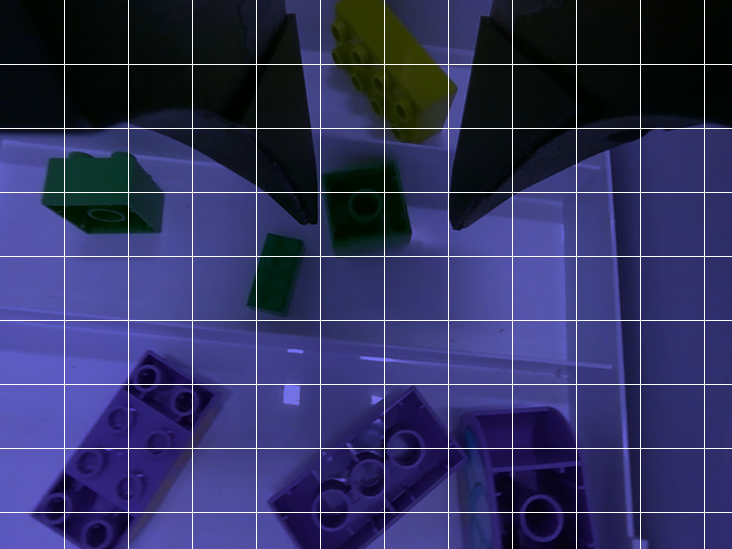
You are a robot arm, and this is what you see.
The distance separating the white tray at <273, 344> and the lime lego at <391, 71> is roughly 12 centimetres.
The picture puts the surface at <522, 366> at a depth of 19 centimetres.
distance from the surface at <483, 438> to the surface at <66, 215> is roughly 17 centimetres
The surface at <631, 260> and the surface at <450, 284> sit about 7 centimetres from each other.
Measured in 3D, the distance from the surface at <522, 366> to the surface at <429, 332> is 4 centimetres.
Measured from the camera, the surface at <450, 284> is 20 centimetres away.
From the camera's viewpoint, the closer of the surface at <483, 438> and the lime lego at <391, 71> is the surface at <483, 438>.
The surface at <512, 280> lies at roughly 20 centimetres from the camera.
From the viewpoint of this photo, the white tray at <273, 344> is 18 centimetres away.
